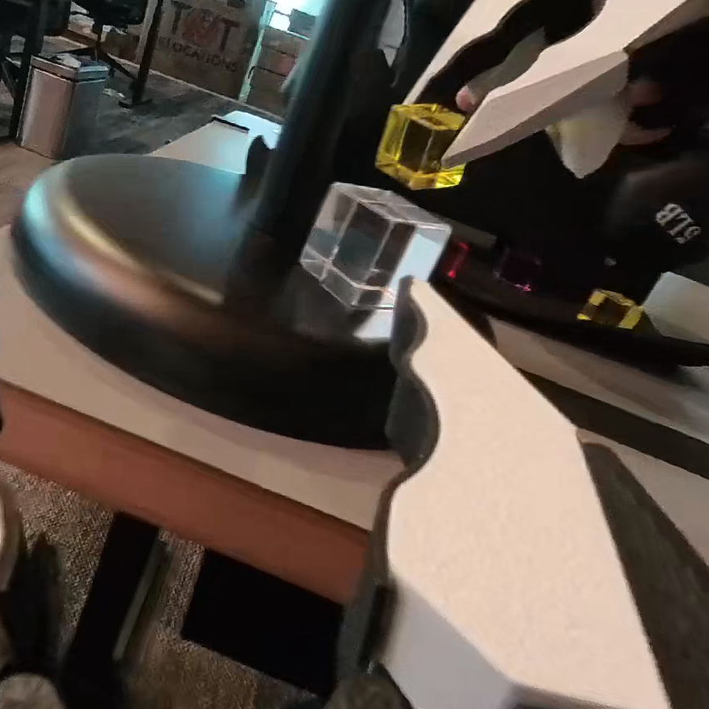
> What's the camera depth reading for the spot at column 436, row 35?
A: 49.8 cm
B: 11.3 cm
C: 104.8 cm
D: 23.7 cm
A
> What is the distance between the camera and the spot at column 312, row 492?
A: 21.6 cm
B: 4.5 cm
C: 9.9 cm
A
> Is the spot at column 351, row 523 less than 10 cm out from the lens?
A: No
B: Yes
A
